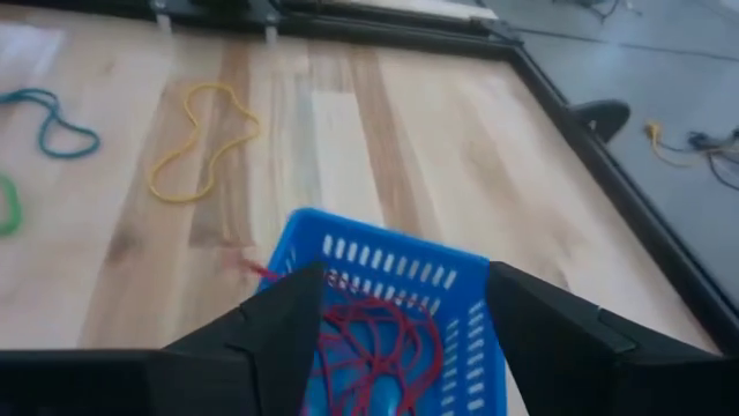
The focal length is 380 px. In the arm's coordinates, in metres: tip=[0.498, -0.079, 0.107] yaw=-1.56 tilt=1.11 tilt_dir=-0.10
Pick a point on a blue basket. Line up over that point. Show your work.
Blue basket: pixel (398, 266)
Going straight down, the gripper lands at: (341, 393)
Gap right in the image ~ 0.023 m
Gap up in the image ~ 0.058 m
Image right, in the arm's axes = (cos(yaw), sin(yaw)) = (cos(-1.56), sin(-1.56)) = (0.011, -1.000)
Image up, in the arm's axes = (-sin(yaw), cos(yaw)) = (1.000, 0.011)
Move = gap right * image right + gap up * image up = 0.023 * (0.011, -1.000) + 0.058 * (1.000, 0.011) = (0.058, -0.022) m
Goal = tip + move = (0.498, -0.079) + (0.058, -0.022) = (0.556, -0.101) m
Distance to move = sqrt(0.058**2 + (-0.022)**2) = 0.062 m
Lined up before the move (within 0.02 m)? 0.062 >= 0.02, so no
